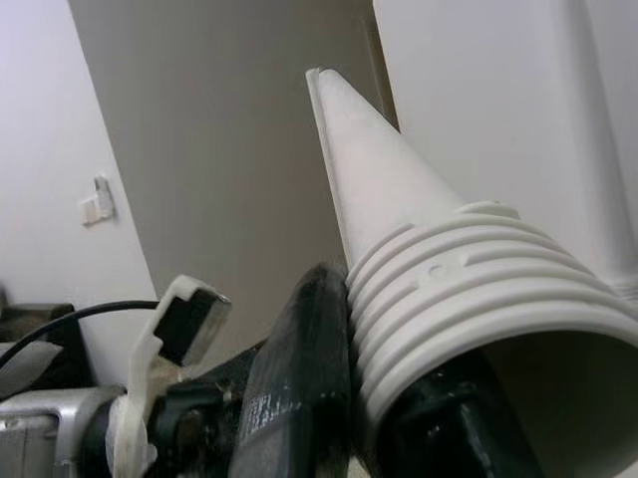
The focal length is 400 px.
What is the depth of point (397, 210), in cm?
8.5
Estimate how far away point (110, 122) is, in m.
0.890
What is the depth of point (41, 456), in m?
0.184
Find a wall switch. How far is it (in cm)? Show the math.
Location: (97, 199)
Endpoints: (96, 177), (99, 221)
Apparent span = √((99 - 96)² + (221 - 177)²) = 44 px
True span ≈ 11.1 cm
Depth = focal length × true span / apparent span = 400 × 11.1 / 44 = 100.9 cm
